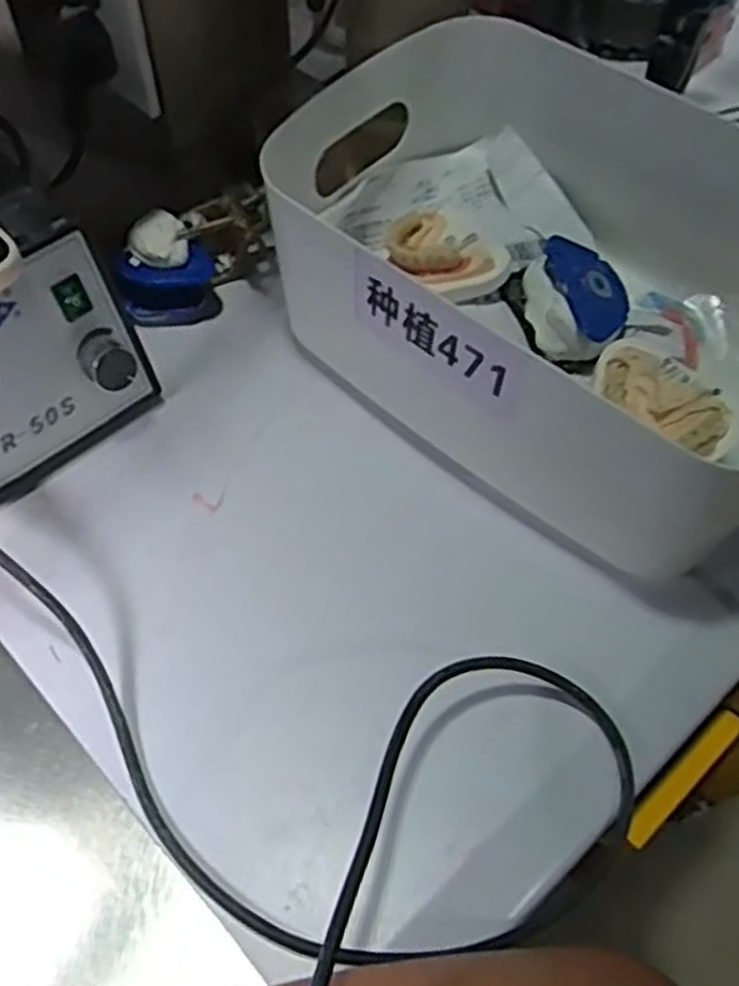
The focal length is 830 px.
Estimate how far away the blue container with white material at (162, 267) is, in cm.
50.1
